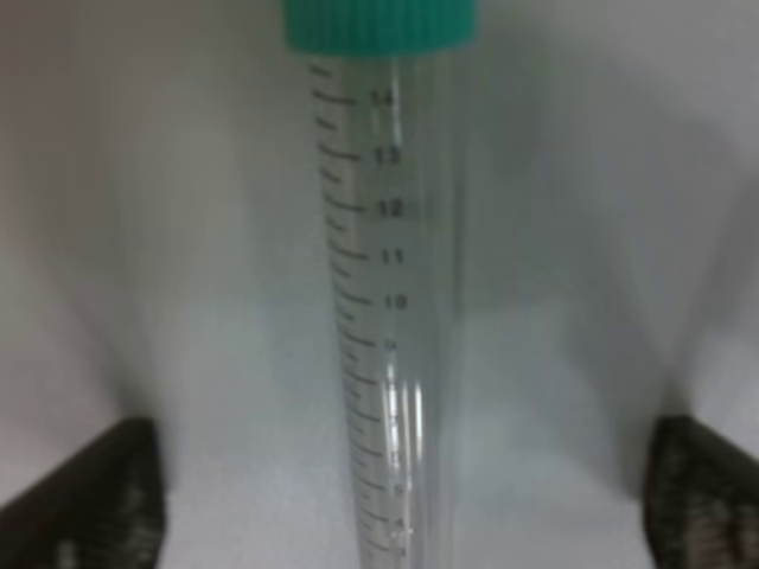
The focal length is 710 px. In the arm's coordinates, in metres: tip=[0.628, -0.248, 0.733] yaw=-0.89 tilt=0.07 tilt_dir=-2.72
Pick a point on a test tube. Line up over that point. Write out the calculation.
Test tube: at (380, 333)
Going straight down, the gripper lands at: (404, 472)
Offset right in the picture ≈ -0.005 m
Offset up in the picture ≈ 0.029 m
Picture right, in the arm's axes = (cos(yaw), sin(yaw)) = (cos(-0.89), sin(-0.89)) = (0.629, -0.777)
Picture up, in the arm's axes = (-sin(yaw), cos(yaw)) = (0.777, 0.629)
Move = offset right × picture right + offset up × picture up = -0.005 × (0.629, -0.777) + 0.029 × (0.777, 0.629) = (0.019, 0.022) m
Target = tip + move = (0.628, -0.248) + (0.019, 0.022) = (0.647, -0.226) m
Distance to move = √(0.019² + 0.022²) = 0.029 m
Lined up to begin with (within 0.02 m)? 0.029 ≥ 0.02, so no
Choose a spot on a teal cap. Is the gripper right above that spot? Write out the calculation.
Teal cap: at (380, 24)
Going straight down, the gripper lands at: (404, 472)
Offset right in the picture ≈ -0.003 m
Offset up in the picture ≈ 0.072 m
Picture right, in the arm's axes = (cos(yaw), sin(yaw)) = (cos(-0.89), sin(-0.89)) = (0.629, -0.777)
Picture up, in the arm's axes = (-sin(yaw), cos(yaw)) = (0.777, 0.629)
Move = offset right × picture right + offset up × picture up = -0.003 × (0.629, -0.777) + 0.072 × (0.777, 0.629) = (0.054, 0.048) m
Target = tip + move = (0.628, -0.248) + (0.054, 0.048) = (0.682, -0.200) m
Distance to move = √(0.054² + 0.048²) = 0.072 m
Lined up (within 0.02 m)? 0.072 ≥ 0.02, so no
